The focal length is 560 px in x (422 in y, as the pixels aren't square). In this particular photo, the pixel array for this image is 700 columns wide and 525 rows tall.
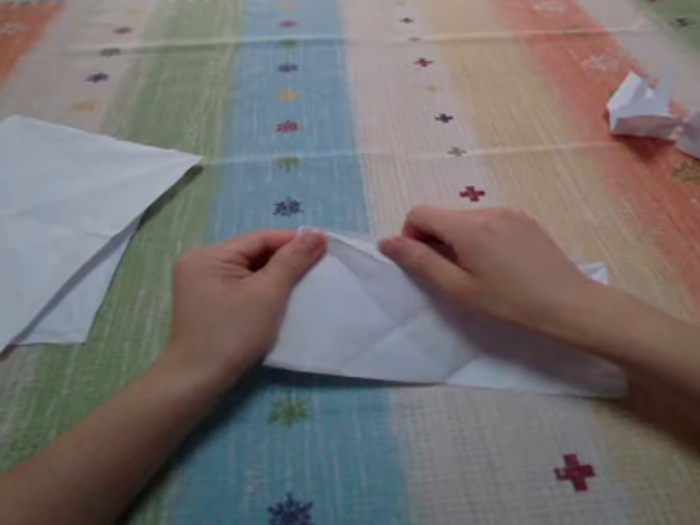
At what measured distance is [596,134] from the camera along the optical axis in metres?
0.479

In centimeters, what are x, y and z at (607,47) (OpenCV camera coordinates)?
(29.5, -31.5, 56.1)

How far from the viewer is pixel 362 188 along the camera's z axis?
45.6 cm

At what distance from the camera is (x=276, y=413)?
0.367 meters

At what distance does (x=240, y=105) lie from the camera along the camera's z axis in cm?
52.3

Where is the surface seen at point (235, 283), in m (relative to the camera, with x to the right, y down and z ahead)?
(-0.059, 0.012, 0.315)

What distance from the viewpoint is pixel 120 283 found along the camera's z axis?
419 millimetres

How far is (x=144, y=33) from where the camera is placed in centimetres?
60.6

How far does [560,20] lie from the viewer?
59.8 centimetres

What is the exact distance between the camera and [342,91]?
0.529 metres

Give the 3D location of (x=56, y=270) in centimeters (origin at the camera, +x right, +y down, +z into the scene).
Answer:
(-19.6, 0.3, 41.4)

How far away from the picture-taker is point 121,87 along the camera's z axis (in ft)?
1.792
